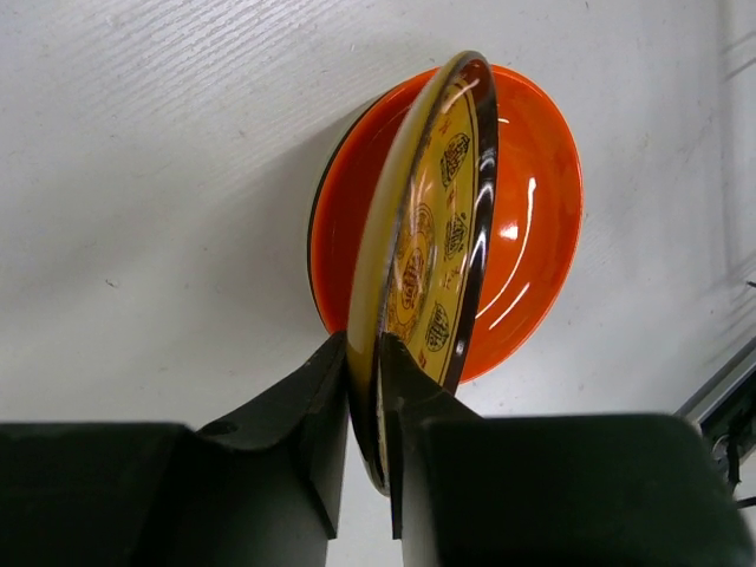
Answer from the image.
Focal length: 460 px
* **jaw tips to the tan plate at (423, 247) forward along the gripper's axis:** 47 mm.
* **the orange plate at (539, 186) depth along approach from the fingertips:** 108 mm.
